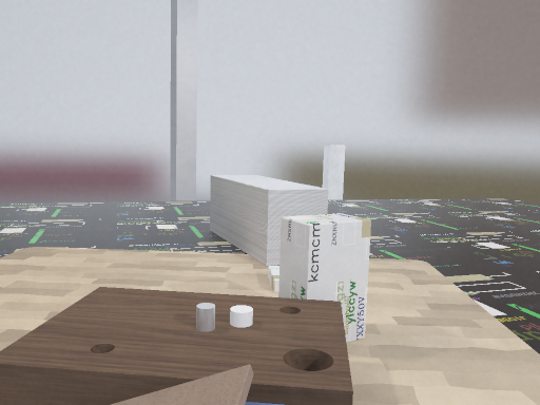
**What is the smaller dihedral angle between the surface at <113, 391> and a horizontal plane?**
90°

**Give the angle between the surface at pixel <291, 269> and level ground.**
90°

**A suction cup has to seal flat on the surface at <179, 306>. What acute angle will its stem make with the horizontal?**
90°

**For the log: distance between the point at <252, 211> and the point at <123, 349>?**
35 cm

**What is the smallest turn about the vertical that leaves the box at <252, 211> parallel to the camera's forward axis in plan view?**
23°

